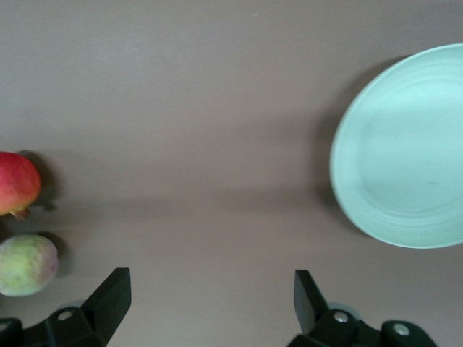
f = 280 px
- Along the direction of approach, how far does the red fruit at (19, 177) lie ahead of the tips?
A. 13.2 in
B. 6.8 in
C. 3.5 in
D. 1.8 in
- B
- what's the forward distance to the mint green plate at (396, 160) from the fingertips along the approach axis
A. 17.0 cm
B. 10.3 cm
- A
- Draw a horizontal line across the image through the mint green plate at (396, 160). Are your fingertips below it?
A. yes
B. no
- A
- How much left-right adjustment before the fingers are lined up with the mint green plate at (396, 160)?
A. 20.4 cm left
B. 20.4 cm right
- B
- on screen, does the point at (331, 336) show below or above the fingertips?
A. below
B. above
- A
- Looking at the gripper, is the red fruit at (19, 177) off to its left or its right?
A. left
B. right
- A
